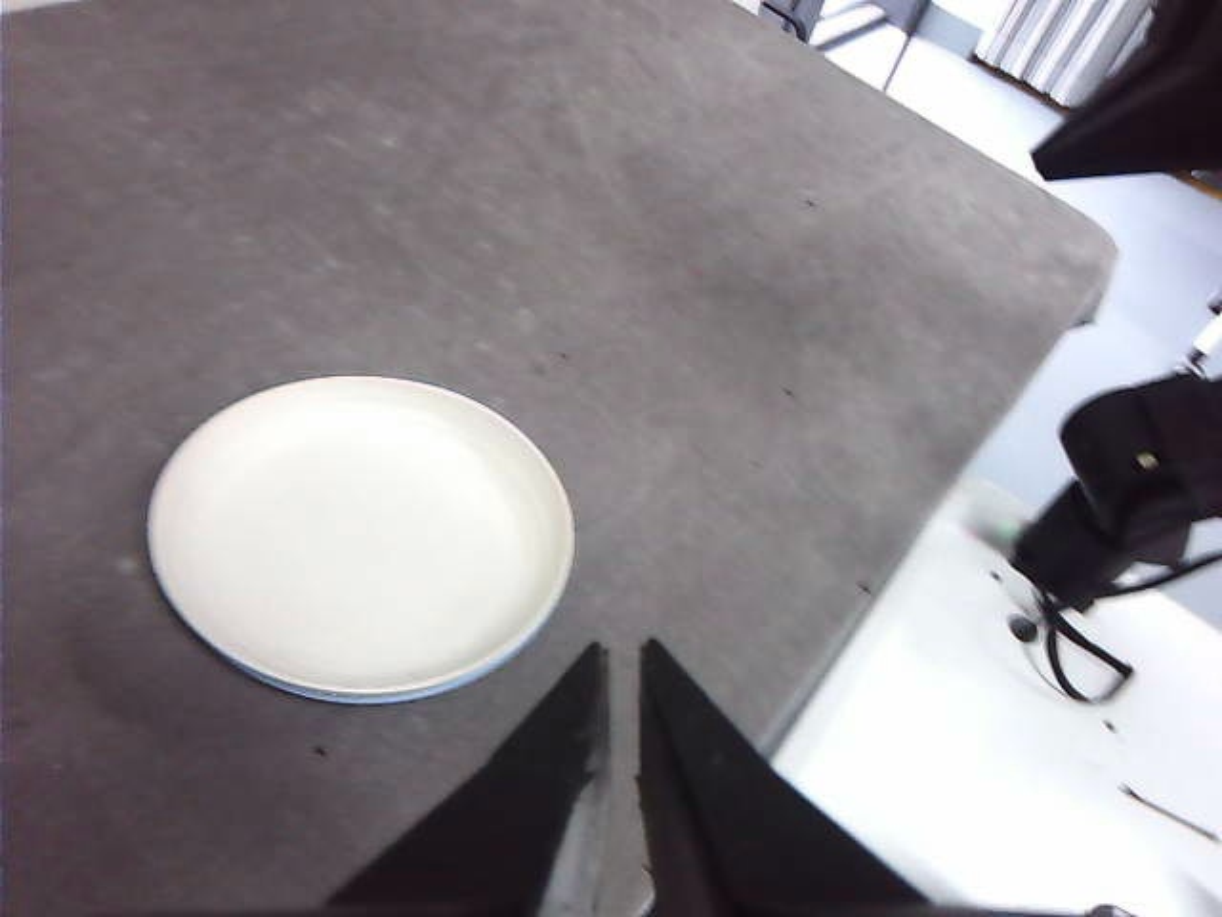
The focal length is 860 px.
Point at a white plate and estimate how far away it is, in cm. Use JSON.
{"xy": [363, 533], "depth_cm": 46.9}
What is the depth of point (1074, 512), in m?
0.526
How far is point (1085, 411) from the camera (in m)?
0.503
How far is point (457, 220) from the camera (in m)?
0.662
